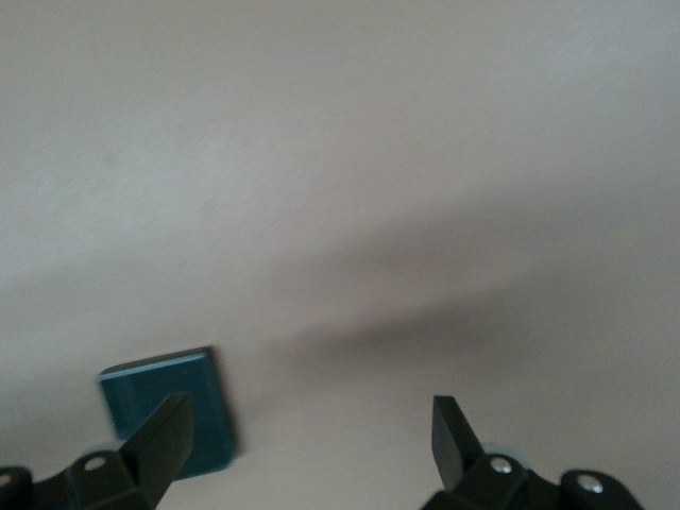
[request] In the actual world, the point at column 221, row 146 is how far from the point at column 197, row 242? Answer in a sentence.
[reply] I'd say 0.066 m.
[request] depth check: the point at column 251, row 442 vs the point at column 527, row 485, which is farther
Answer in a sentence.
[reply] The farther one is the point at column 251, row 442.
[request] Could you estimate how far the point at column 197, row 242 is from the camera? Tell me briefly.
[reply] Close to 0.274 m.
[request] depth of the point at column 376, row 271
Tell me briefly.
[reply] 0.281 m.
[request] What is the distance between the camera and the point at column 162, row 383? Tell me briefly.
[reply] Maybe 0.270 m.
